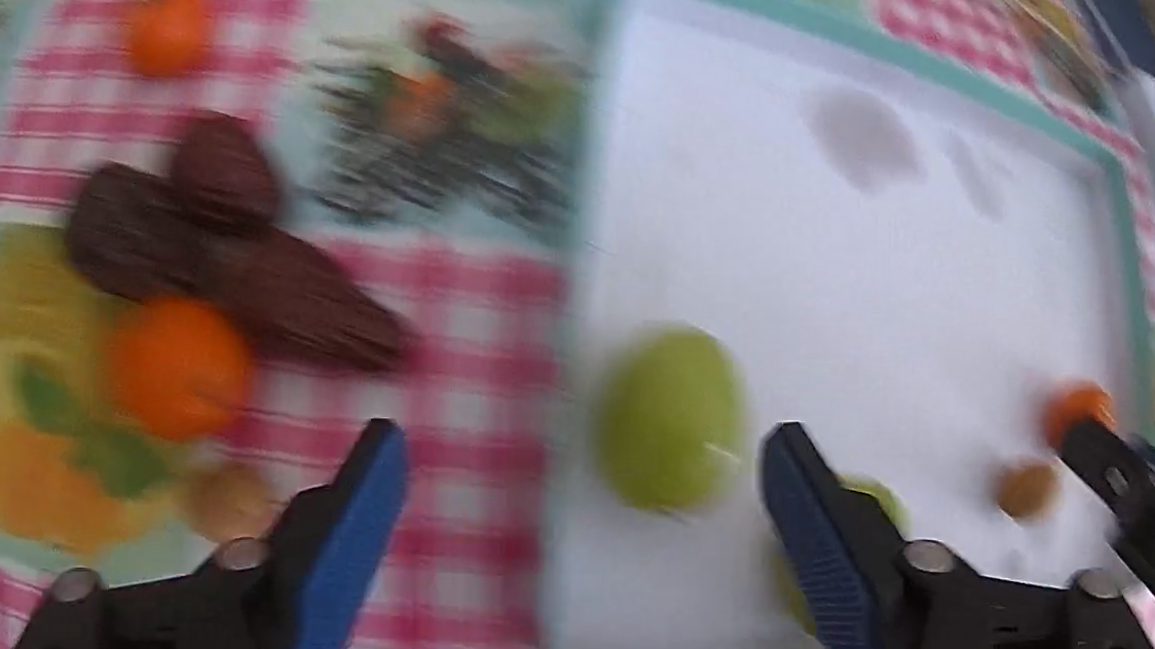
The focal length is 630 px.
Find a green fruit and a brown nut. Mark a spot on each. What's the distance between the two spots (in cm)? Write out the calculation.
Green fruit: pixel (672, 415), depth: about 14.7 cm
Brown nut: pixel (228, 499), depth: about 13.3 cm
Offset in the image plane: about 11.3 cm
Depth offset = 14.7 - 13.3 = 1.4 cm
Straight-line distance = sqrt(offset in the image plane^2 + depth offset^2) = sqrt(11.3^2 + 1.4^2) = 11.4 cm
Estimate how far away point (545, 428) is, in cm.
17.5
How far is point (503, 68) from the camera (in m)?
0.21
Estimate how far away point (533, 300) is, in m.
0.19
